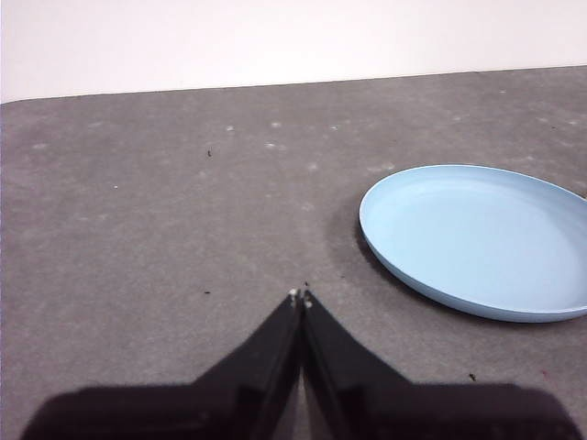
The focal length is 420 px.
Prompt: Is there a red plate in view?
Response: Nope.

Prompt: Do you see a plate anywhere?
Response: Yep.

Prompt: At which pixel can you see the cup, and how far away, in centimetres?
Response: No cup visible.

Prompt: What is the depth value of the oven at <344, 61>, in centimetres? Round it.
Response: Oven not visible.

